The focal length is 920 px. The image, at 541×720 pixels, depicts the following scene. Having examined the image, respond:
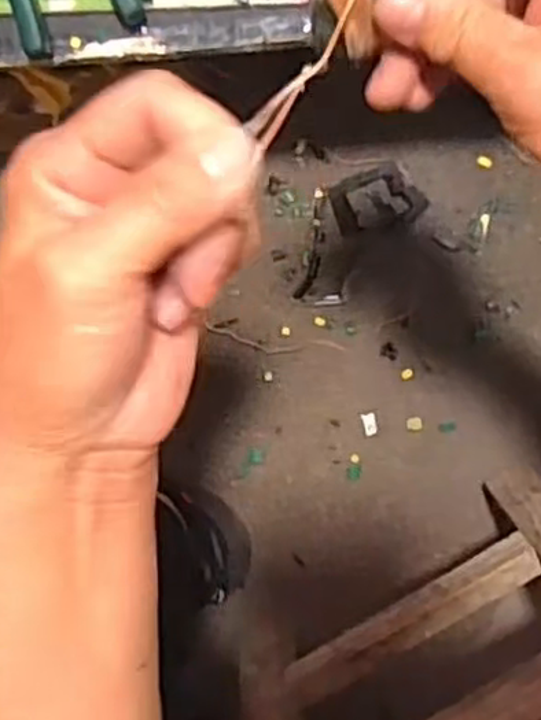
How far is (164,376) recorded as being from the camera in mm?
277

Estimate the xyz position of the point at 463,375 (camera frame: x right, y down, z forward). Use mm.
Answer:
(158, 8, 785)

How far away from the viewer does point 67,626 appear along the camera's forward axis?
0.278m

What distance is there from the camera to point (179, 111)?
0.785ft

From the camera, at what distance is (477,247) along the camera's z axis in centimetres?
77.7

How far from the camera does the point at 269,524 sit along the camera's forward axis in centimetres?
80.2

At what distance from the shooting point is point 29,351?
0.780ft

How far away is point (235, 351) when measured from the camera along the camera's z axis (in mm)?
789

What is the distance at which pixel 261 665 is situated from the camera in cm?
69.9

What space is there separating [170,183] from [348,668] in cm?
50.6

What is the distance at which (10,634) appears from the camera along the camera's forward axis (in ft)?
0.895

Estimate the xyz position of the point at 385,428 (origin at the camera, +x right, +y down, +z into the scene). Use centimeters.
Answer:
(9.4, 5.3, 79.3)

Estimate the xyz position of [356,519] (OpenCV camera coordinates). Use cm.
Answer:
(6.9, 12.8, 79.9)
